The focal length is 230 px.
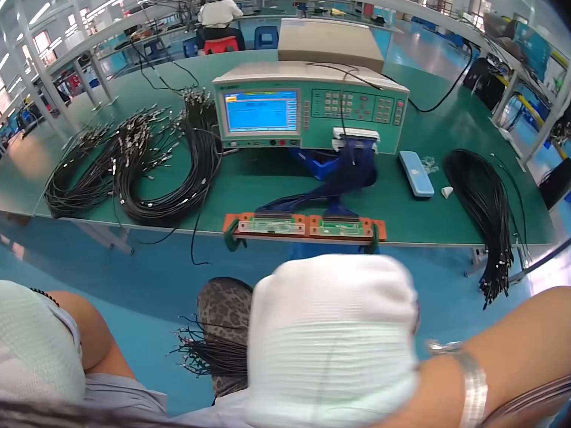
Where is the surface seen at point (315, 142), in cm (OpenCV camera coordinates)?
(7.0, -16.3, 49.7)

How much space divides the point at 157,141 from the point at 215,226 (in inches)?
16.75

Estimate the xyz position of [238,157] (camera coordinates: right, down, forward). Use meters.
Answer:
(-0.131, -0.159, 0.620)

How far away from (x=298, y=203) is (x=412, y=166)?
353mm

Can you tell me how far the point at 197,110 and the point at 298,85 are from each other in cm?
45.8

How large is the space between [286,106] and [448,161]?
0.56 meters

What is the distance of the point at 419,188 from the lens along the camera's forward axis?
0.52 metres

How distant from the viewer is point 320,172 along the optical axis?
1.765 feet

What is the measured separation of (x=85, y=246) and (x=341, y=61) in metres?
1.90

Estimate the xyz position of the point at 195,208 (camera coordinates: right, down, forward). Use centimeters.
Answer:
(-20.8, -1.2, 50.0)

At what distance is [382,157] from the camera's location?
1.959ft

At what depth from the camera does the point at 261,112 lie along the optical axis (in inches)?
18.04

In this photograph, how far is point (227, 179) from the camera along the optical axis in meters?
0.58

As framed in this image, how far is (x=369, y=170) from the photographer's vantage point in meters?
0.46

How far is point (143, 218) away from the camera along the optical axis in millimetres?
499

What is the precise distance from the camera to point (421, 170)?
55.8 cm

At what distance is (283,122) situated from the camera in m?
0.47
